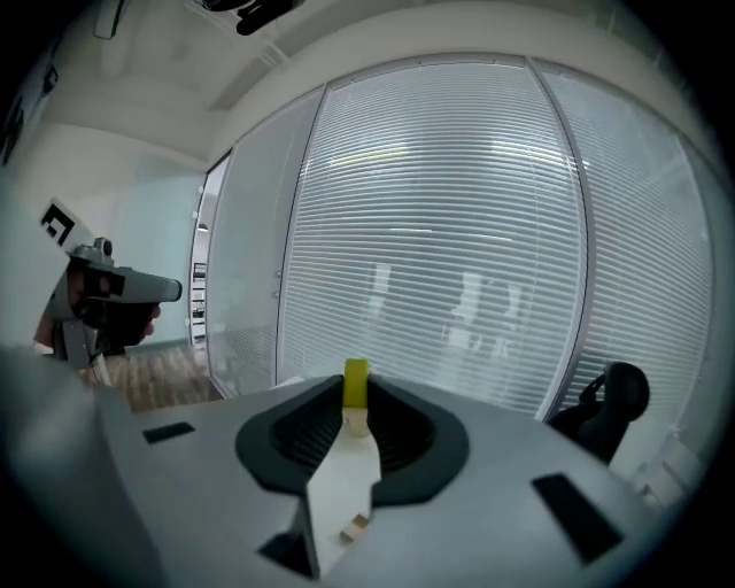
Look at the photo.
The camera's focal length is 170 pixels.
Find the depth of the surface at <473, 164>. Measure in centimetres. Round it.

41 centimetres

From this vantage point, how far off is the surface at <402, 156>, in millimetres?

510 millimetres

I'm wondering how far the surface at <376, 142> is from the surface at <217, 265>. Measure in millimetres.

1300 millimetres

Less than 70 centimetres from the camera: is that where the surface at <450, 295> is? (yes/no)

yes

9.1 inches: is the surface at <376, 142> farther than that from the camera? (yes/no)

yes

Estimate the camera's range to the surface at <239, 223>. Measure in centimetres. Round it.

92 centimetres

